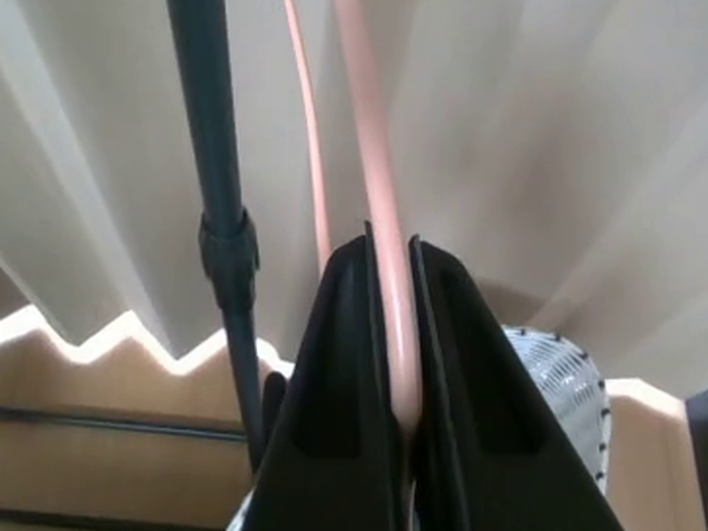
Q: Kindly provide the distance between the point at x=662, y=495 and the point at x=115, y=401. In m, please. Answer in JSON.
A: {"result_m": 0.934}
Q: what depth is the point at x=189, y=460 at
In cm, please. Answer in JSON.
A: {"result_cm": 98.6}
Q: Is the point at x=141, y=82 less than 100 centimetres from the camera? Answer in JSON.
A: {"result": true}
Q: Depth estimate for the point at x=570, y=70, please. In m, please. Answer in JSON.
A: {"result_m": 0.586}
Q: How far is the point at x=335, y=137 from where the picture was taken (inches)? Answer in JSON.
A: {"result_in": 25.2}
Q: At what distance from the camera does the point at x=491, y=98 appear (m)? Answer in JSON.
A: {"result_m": 0.629}
